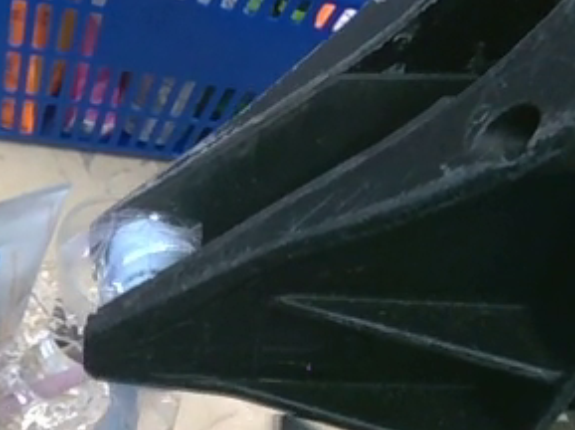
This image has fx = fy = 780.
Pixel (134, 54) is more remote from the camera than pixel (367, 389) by 38 centimeters.
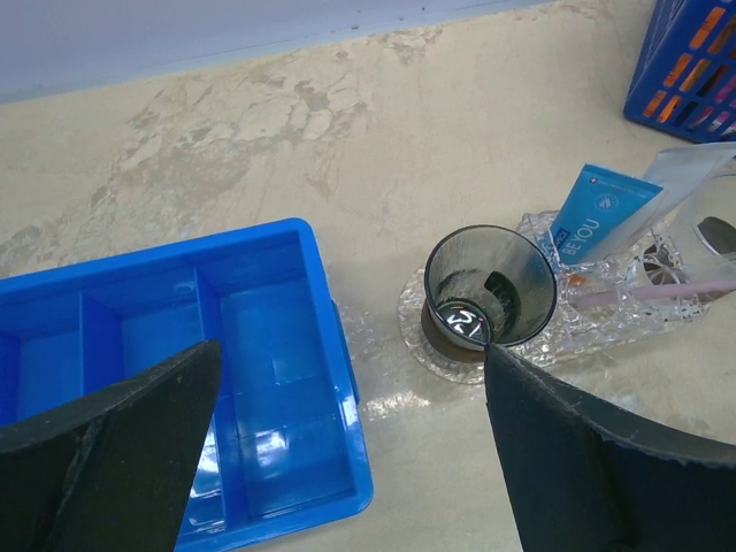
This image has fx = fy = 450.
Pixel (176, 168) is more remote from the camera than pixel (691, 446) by 37 centimeters.
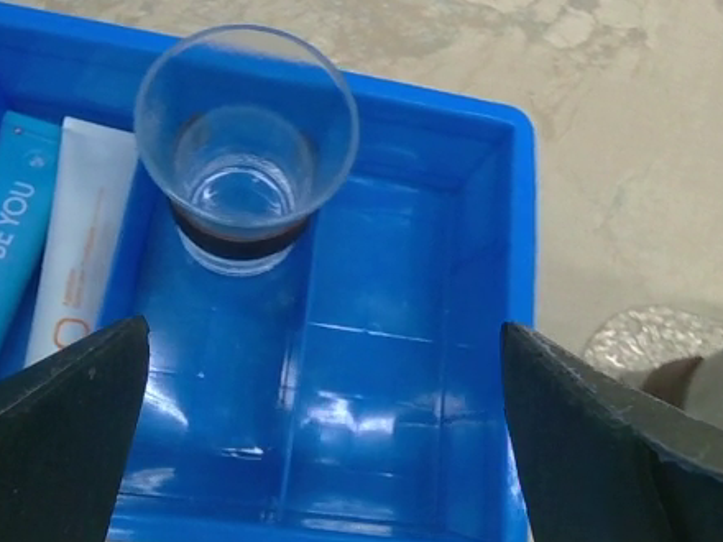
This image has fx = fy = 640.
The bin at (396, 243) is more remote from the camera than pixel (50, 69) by 7 centimeters.
